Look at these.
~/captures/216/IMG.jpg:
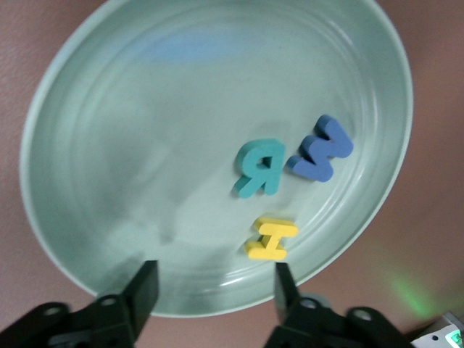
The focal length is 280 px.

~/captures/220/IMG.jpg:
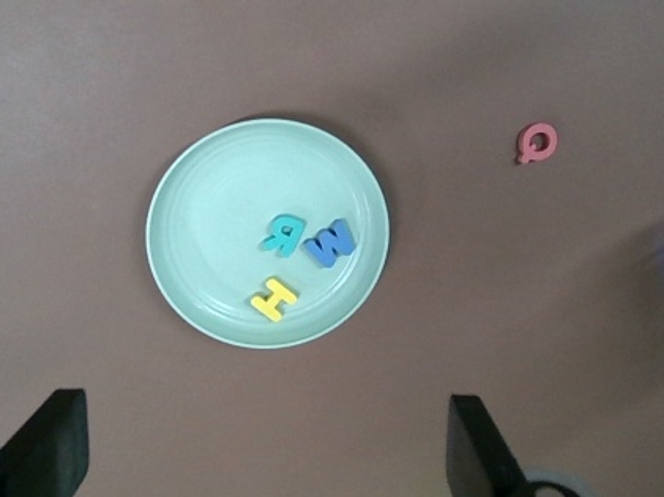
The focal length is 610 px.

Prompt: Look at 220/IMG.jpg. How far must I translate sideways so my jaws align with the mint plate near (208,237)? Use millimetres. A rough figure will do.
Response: 74 left

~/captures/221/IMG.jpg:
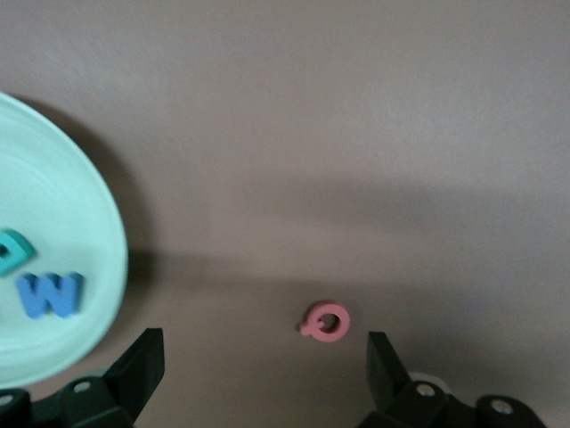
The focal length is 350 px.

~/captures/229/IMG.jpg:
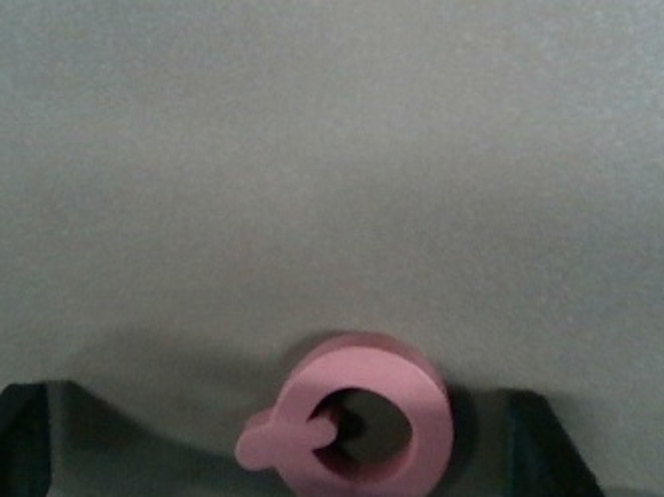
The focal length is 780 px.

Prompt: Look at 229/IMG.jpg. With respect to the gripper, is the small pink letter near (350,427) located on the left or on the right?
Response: right

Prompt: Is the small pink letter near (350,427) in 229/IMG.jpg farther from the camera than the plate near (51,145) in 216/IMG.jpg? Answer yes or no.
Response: yes

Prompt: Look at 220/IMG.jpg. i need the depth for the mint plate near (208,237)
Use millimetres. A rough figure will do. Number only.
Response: 519

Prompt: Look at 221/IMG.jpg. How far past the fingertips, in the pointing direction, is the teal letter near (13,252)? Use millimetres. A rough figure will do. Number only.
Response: 64

